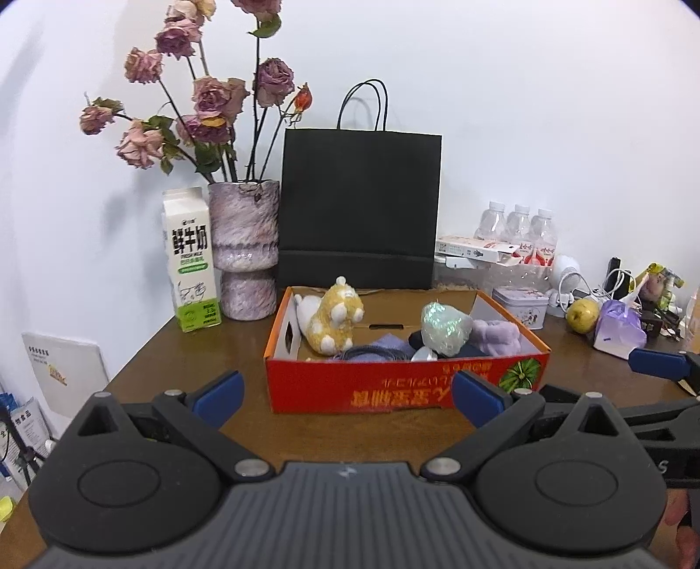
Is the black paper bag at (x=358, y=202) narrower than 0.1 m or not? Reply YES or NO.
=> NO
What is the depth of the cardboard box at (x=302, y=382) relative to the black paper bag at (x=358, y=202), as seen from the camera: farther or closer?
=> closer
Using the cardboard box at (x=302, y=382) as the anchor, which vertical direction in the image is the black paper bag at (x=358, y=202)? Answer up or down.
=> up
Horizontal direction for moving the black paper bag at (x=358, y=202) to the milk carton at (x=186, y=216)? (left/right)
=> left
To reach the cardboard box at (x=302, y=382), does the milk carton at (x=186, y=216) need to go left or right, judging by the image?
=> right
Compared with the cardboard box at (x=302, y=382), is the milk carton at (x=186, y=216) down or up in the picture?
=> up
